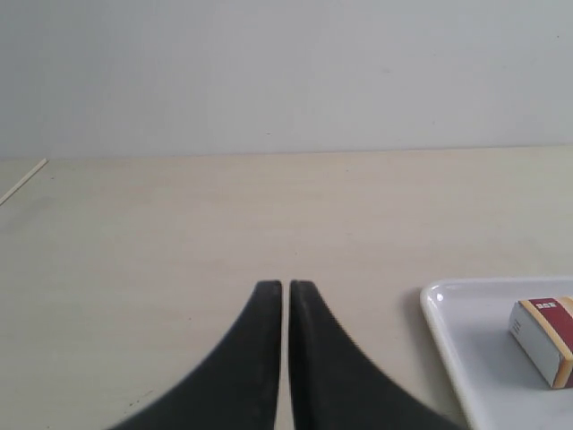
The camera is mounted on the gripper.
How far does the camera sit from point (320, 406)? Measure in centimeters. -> Roughly 6.4 centimeters.
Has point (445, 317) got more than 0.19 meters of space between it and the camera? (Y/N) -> Y
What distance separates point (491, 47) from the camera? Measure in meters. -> The camera is 0.614 meters from point (491, 47).
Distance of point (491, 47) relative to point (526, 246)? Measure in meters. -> Best guess: 0.300 meters.
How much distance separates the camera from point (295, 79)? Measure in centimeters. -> Approximately 63.5 centimeters.
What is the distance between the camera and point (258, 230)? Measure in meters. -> About 0.508 meters.
